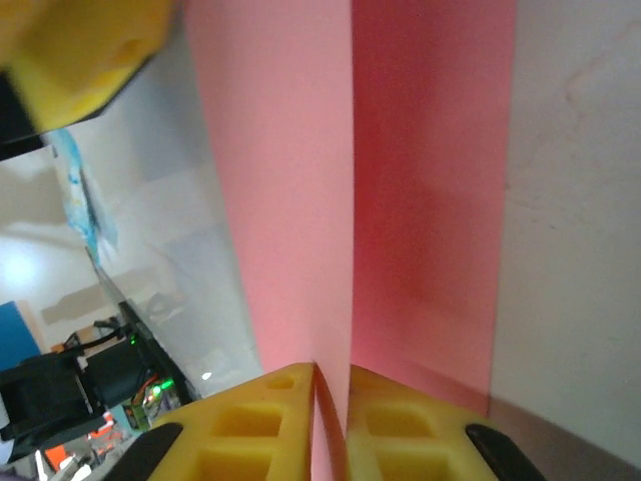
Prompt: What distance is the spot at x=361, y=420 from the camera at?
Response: around 6.5 cm

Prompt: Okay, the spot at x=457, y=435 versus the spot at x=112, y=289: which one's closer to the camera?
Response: the spot at x=457, y=435

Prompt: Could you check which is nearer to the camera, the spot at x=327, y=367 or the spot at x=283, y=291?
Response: the spot at x=327, y=367

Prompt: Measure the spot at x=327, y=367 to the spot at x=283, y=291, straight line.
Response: around 4.3 cm

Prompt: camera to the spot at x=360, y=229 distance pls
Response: around 8.9 cm

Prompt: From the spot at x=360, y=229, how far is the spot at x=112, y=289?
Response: around 59.3 cm

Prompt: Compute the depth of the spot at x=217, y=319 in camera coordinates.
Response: around 21.0 cm

